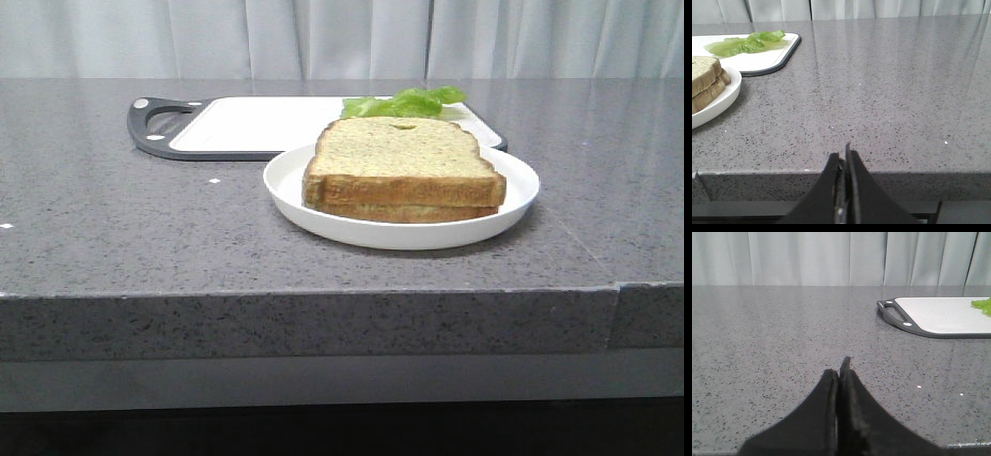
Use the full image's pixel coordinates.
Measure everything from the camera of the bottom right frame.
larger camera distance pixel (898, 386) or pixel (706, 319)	pixel (706, 319)
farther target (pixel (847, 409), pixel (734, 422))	pixel (734, 422)
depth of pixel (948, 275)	773 millimetres
